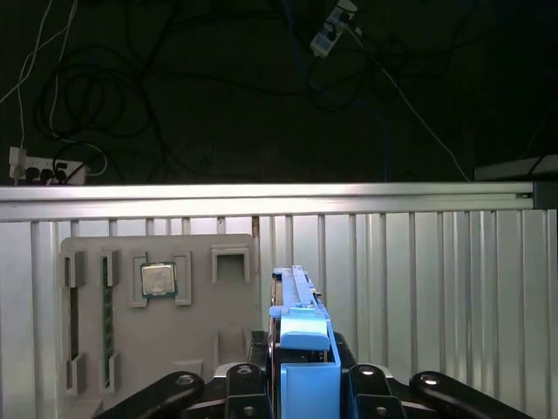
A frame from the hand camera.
(1) Give the depth of the disk at x=301, y=326 relative to the camera. In centimeters, please. Use a full sentence.
Solution: From where the picture was taken, the disk at x=301, y=326 is about 13.4 centimetres away.
(2) Who's closer to the camera, point x=124, y=65 or point x=133, y=203? Use a full sentence.
Solution: Comparing how far point x=124, y=65 and point x=133, y=203 are from the camera, the nearer is point x=133, y=203.
(3) need distance point x=50, y=58 to point x=520, y=153
In centimeters, please. Use a full sentence.
Solution: Measured point to point, point x=50, y=58 and point x=520, y=153 are 181.9 centimetres apart.
(4) Estimate how far from the lens point x=164, y=142 is. In centimeters, please. Use a full sentence.
Solution: Point x=164, y=142 has a depth from the camera of 119.6 centimetres.
(5) Work out how far point x=520, y=153 is from the camera's viewpoint. In centimeters, please. Use a full sentence.
Solution: From the viewpoint of this photo, point x=520, y=153 is 142.8 centimetres away.
(6) From where the camera stands, is point x=262, y=241 or point x=50, y=58 closer? Use a full sentence.
Solution: Between point x=50, y=58 and point x=262, y=241, the nearer to the camera turns out to be point x=262, y=241.
(7) More than 300 centimetres between the camera and point x=290, y=114? Write 1 for yes and 0 for no.
Solution: 0
(8) Distance of point x=262, y=241 relative to the disk at x=301, y=326 in centimeters? Use a full sentence.
Solution: The Euclidean distance from the disk at x=301, y=326 to point x=262, y=241 measures 27.9 centimetres.
